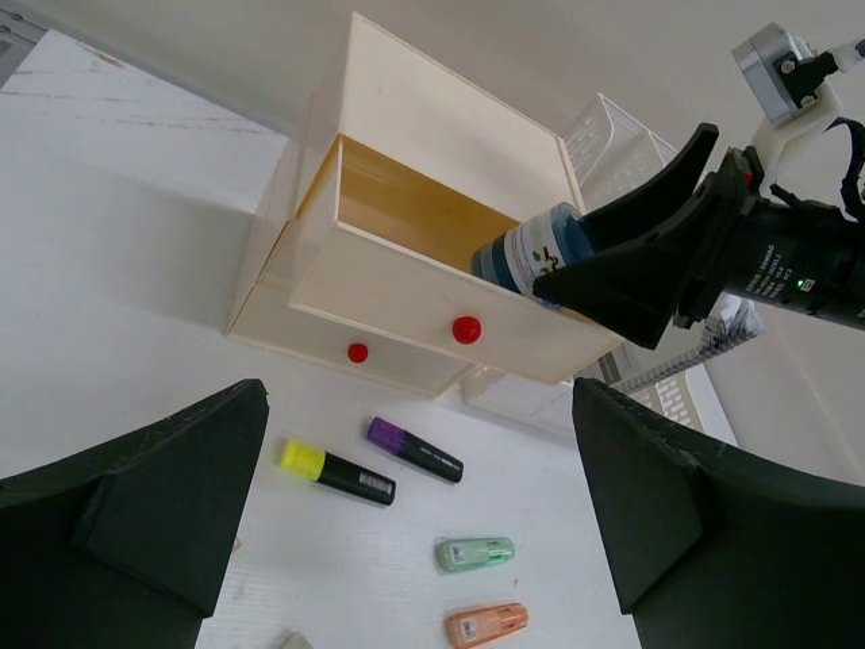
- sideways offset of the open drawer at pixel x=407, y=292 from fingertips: 0.011 m to the left
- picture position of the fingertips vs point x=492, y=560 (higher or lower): higher
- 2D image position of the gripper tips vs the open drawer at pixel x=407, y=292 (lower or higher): lower
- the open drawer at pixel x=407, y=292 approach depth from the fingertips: 0.138 m
